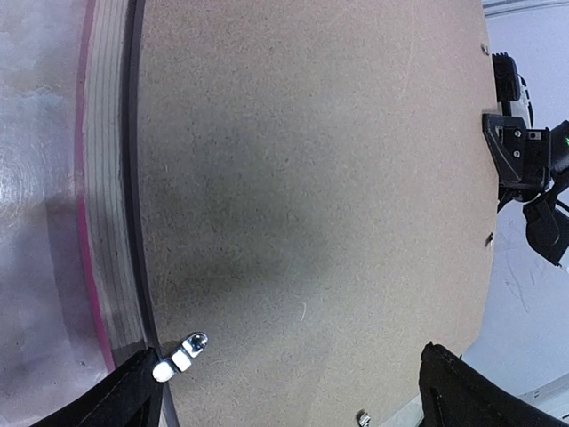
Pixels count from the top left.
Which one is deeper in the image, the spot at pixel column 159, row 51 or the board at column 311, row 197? The board at column 311, row 197 sits farther back.
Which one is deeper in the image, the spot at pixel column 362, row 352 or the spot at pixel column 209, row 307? The spot at pixel column 362, row 352 sits farther back.
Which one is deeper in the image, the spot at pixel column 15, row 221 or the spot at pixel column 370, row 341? The spot at pixel column 370, row 341 sits farther back.
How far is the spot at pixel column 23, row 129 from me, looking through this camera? 8.6 centimeters from the camera.
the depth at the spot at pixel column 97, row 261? 9.4 centimeters from the camera.
